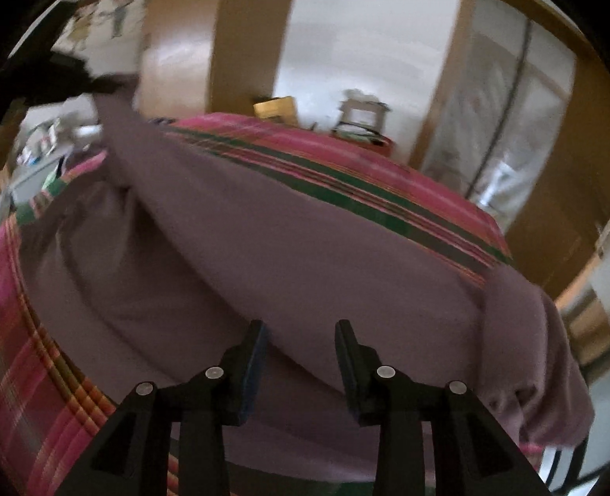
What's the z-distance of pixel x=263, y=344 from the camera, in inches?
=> Roughly 3.7 inches.
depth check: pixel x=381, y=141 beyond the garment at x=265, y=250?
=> Yep
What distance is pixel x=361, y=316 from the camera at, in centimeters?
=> 15.4 centimeters or so.
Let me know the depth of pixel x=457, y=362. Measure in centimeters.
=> Its depth is about 13.8 centimeters.
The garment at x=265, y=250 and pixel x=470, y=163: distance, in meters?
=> Best guess: 1.640 meters.
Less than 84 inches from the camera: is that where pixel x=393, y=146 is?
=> Yep
